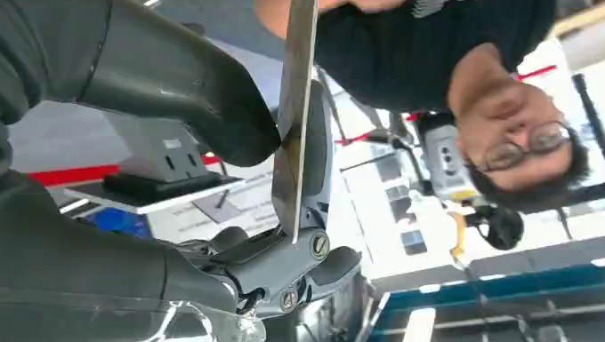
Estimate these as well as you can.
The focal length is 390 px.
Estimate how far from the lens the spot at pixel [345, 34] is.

79.3 centimeters

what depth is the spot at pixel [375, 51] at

81.3 centimeters

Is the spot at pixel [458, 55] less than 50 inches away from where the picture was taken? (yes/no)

yes

